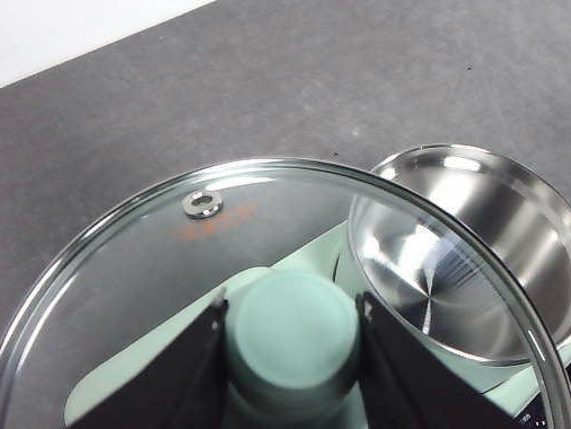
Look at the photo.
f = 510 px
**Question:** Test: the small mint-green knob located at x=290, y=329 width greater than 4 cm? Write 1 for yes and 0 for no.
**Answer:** 0

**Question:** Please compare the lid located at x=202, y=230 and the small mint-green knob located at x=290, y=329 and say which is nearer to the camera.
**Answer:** The small mint-green knob

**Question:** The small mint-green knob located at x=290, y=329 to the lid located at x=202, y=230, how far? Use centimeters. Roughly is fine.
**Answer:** Around 7 cm

